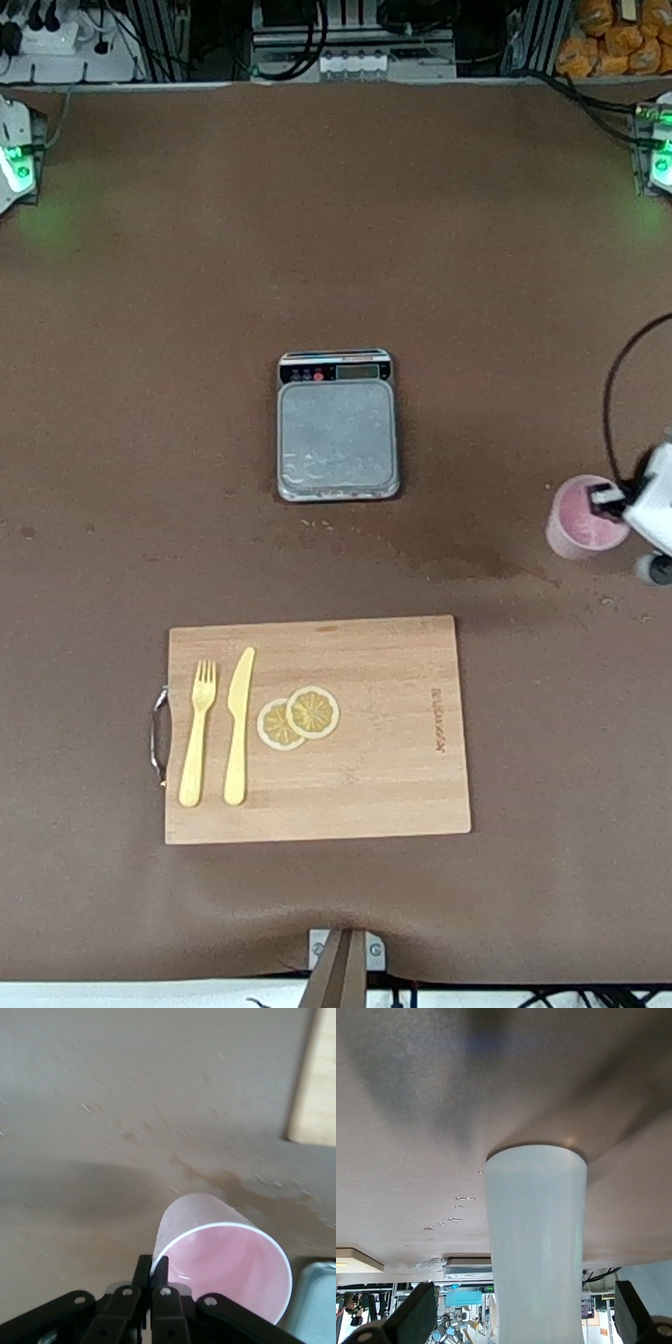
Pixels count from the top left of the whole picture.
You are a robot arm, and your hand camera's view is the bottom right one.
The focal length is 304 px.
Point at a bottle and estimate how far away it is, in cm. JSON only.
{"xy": [536, 1251], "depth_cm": 17.1}
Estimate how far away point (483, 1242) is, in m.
0.521
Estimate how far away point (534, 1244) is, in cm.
17.2
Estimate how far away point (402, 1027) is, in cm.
10.0
